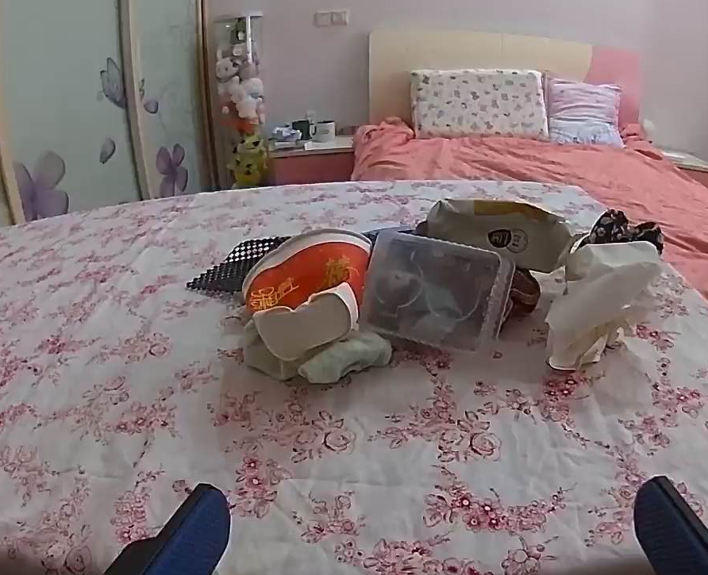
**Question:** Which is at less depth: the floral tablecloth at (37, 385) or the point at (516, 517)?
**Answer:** The point at (516, 517), it seems.

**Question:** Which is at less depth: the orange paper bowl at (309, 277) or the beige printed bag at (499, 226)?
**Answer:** The orange paper bowl, it seems.

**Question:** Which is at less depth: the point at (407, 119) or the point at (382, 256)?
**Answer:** The point at (382, 256), it seems.

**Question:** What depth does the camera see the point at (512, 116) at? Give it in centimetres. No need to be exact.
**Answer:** 222 cm, roughly.

